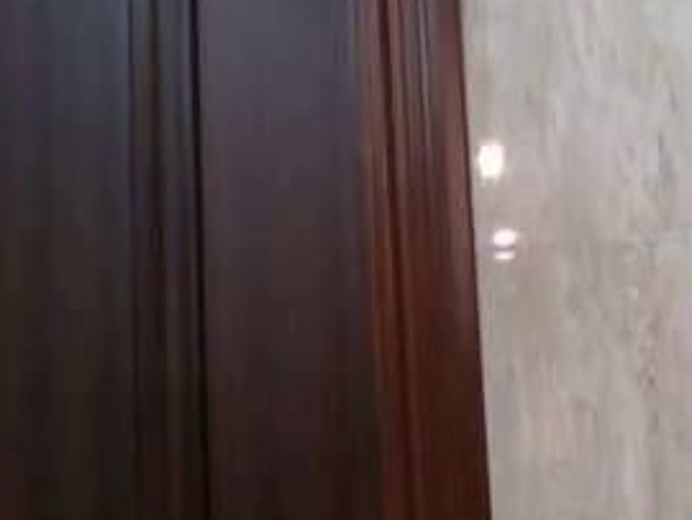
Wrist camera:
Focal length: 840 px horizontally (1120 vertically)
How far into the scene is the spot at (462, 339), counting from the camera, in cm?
40.5 centimeters
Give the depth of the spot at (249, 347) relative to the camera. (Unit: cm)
54.8 centimeters
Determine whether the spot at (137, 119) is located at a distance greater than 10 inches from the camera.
yes
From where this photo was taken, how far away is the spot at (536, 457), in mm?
406 millimeters
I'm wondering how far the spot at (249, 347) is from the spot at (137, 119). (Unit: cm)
13.8 centimeters
